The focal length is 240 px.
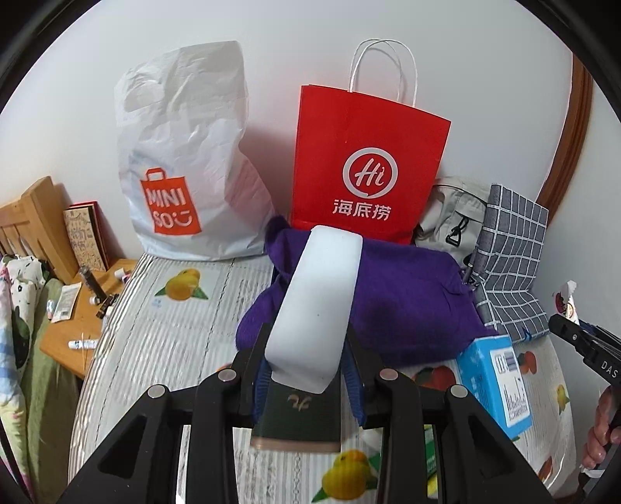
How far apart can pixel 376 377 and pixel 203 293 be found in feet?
1.020

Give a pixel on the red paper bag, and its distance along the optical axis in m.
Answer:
[365, 163], 0.315 m

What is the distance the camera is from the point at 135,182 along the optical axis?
0.826 feet

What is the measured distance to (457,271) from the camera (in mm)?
377

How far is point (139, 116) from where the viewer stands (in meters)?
0.177

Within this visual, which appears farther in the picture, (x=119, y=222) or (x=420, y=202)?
(x=119, y=222)

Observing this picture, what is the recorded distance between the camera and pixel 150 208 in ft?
0.908

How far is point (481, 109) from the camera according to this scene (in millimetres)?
312

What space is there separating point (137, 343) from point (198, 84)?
1.073 feet

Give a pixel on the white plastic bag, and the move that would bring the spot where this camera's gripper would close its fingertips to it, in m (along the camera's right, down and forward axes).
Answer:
(183, 163), offset (-0.141, -0.156, 0.096)

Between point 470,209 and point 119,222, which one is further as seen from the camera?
point 119,222

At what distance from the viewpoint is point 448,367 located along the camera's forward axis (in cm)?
28.4

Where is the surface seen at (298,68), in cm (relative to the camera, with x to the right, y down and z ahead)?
(-1.4, -34.1, 29.8)

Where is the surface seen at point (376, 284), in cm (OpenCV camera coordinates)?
(11.4, 2.5, 37.9)

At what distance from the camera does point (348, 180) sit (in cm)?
33.7

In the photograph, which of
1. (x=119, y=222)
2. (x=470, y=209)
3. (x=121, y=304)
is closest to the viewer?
(x=121, y=304)

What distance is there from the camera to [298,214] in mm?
389

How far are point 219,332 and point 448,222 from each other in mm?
442

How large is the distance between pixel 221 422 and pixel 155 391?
0.094ft

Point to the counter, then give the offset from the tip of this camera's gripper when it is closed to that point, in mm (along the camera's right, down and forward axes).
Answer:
(155, 341), offset (-203, 63, 135)

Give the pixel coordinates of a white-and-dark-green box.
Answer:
[311, 341]
